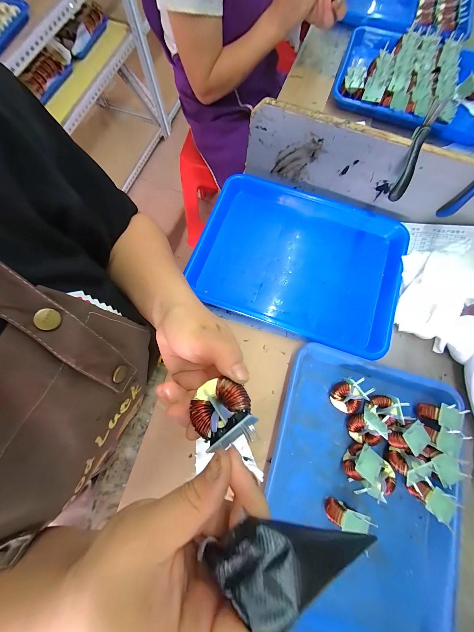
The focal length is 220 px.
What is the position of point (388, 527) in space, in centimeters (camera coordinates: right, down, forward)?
(20.6, 28.8, 30.5)

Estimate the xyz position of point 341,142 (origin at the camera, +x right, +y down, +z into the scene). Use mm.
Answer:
(152, -253, 327)

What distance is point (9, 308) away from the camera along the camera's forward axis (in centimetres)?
15.0

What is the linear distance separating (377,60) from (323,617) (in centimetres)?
92.1

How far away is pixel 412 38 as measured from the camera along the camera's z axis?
1.549 feet

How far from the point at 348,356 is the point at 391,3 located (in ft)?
3.271

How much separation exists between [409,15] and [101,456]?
47.03 inches

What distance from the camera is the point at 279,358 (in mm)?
347

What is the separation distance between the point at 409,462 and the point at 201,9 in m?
0.835

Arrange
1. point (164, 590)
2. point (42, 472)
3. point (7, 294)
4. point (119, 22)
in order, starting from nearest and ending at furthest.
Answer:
point (164, 590) → point (7, 294) → point (42, 472) → point (119, 22)

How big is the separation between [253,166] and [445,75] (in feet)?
1.445

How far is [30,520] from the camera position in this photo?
0.174 metres

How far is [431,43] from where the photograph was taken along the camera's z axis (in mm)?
476

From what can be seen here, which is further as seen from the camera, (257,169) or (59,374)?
(257,169)

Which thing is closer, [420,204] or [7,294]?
[7,294]

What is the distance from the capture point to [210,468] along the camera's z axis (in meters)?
0.121

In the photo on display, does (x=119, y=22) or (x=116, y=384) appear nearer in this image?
(x=116, y=384)

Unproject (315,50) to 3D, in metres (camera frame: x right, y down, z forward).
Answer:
(0.179, -0.607, 0.514)

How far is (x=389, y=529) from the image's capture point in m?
0.305

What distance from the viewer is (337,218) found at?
40.5cm

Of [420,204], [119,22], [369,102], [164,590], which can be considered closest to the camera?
[164,590]

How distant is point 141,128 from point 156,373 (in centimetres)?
166.1

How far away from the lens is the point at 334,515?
10.82 inches
